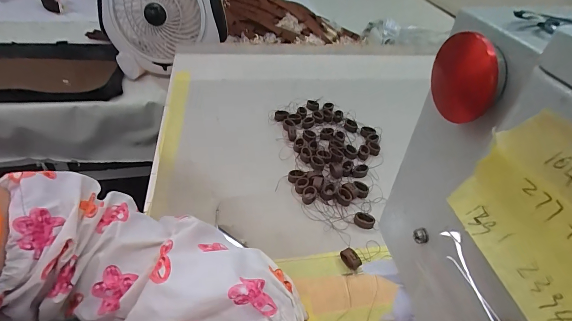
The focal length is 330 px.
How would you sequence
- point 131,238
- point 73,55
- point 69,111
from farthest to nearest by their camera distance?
1. point 73,55
2. point 69,111
3. point 131,238

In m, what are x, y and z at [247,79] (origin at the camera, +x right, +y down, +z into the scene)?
(-0.070, -0.148, 0.600)

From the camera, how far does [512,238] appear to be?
0.273 feet

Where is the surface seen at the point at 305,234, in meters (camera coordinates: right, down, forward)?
(0.020, 0.076, 0.334)

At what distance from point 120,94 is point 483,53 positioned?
694 mm

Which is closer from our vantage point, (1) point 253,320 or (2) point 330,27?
(1) point 253,320

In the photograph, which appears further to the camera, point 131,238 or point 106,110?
point 106,110

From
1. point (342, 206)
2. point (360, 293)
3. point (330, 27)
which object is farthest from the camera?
point (330, 27)

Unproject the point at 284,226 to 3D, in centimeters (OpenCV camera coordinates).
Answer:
(-0.2, 6.9, 34.2)

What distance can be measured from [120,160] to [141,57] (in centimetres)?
22.8

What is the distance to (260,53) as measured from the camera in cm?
67.5

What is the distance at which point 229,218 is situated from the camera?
340 millimetres

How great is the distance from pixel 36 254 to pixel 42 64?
0.711 meters

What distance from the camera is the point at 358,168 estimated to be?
40.9 centimetres

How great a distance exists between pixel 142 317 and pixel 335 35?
907 mm

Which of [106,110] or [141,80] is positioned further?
[141,80]

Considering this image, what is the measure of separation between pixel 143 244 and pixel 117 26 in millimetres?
581

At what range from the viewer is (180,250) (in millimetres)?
230

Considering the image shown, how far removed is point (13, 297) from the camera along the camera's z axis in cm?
21.3

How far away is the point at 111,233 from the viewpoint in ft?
0.783

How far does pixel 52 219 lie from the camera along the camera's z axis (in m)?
0.220

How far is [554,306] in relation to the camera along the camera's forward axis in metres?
0.072

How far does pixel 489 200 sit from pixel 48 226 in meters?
0.253
